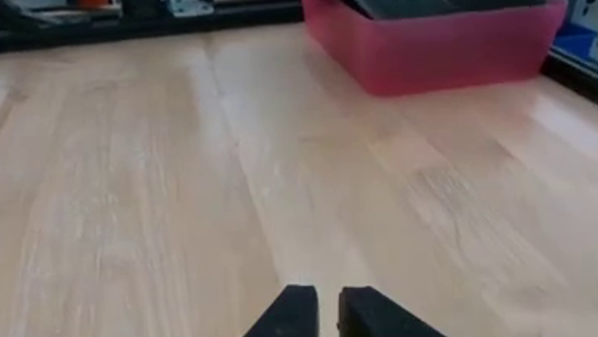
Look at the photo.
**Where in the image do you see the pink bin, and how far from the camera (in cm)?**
434,29, 45 cm

